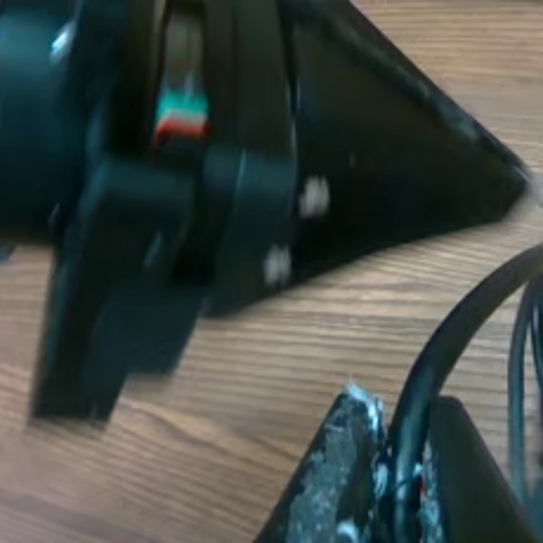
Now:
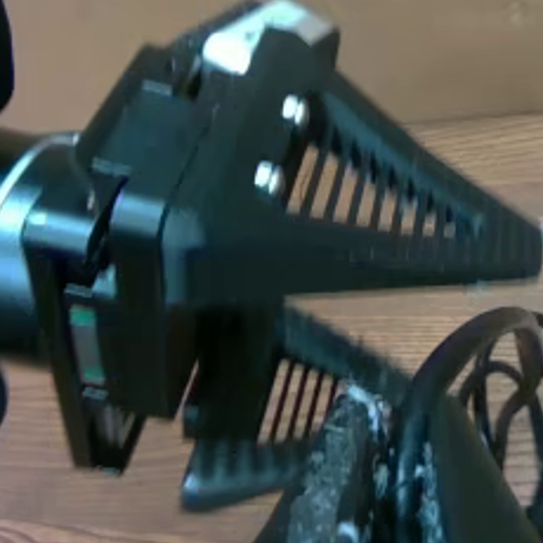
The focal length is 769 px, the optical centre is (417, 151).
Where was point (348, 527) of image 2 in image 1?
on the gripper
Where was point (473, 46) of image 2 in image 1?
out of view
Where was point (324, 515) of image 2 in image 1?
on the gripper
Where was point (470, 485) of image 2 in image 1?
on the gripper
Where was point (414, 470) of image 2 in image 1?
on the gripper
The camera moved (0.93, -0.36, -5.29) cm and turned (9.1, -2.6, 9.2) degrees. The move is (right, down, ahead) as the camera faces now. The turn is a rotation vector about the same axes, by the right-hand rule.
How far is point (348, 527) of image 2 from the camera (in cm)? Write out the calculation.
Match in image 1: it moves with the camera, so can't triangulate
Depth by eye ≈ 6.2 cm
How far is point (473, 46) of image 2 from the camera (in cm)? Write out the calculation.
Match in image 1: out of view, so can't triangulate
Depth by eye ≈ 64.6 cm
